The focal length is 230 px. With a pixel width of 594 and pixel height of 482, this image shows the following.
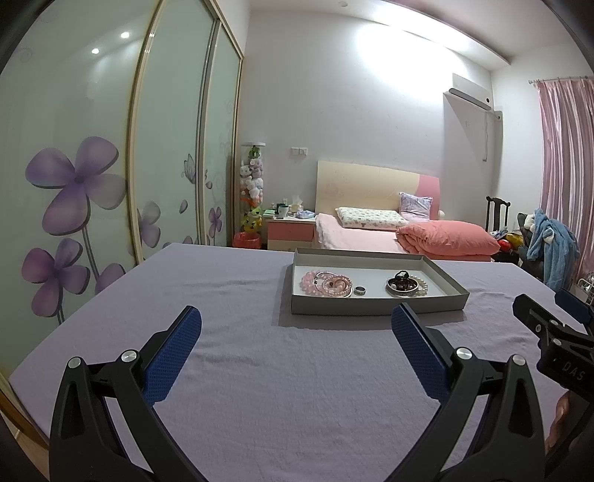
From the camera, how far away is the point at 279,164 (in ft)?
7.397

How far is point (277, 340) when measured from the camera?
27.1 cm

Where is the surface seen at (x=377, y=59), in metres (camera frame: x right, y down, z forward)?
(0.914, -2.045, 1.857)

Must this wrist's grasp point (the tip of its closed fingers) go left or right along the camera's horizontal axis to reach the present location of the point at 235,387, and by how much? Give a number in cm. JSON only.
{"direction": "left", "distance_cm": 6.1}

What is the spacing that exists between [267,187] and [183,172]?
1148 mm

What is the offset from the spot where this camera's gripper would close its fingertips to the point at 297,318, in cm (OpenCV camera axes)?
(0.2, 7.7, 18.7)

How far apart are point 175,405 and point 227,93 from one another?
2.219m

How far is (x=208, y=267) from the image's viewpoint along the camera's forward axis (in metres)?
0.456

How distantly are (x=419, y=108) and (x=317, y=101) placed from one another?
118.8 centimetres

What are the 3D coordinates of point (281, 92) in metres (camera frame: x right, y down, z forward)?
(-0.156, -1.551, 2.019)

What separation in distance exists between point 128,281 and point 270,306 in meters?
0.292

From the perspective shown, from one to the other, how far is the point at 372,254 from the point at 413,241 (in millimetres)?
1144

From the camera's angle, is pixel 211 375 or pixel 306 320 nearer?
pixel 211 375

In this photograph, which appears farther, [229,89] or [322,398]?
[229,89]

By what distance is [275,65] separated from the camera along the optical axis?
191.7 cm

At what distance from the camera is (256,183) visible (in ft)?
6.929

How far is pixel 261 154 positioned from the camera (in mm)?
2217

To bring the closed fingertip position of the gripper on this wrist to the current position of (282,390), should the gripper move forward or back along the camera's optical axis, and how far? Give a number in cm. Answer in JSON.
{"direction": "forward", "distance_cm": 6.5}

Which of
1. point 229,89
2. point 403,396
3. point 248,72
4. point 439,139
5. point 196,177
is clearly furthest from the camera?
point 439,139

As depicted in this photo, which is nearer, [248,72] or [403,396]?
[403,396]

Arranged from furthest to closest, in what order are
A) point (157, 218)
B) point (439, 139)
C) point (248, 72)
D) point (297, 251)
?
point (439, 139), point (248, 72), point (157, 218), point (297, 251)

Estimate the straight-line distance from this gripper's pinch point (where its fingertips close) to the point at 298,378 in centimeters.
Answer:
13.7

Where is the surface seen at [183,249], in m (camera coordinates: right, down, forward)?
(-0.291, 0.022, 0.541)

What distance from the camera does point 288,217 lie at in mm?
2144

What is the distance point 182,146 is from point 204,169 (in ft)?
0.996

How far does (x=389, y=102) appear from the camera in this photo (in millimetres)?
2022

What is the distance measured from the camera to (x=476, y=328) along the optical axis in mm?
271
